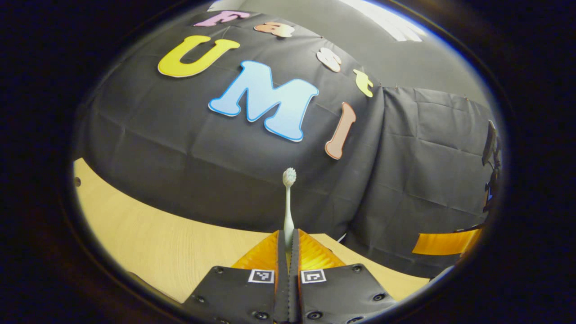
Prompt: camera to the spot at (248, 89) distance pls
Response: 20.5 in

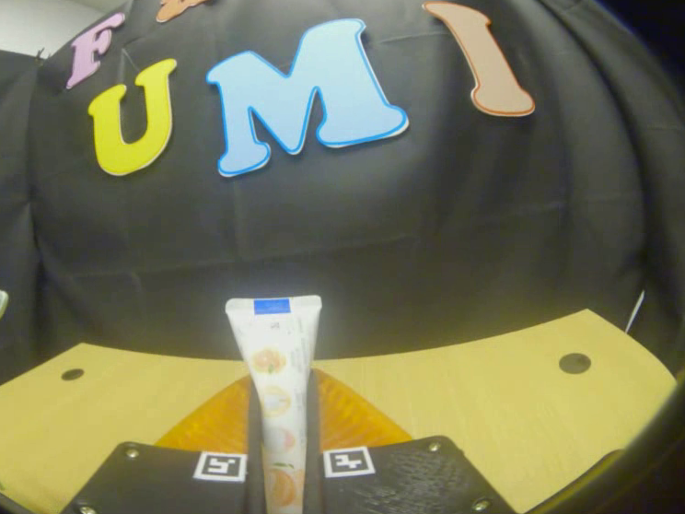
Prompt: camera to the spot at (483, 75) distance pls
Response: 14.0 in

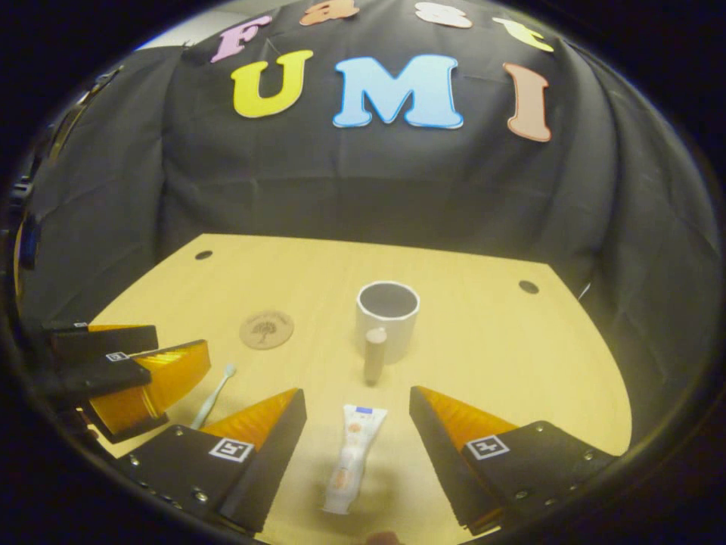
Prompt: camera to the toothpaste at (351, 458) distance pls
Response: 6.8 in

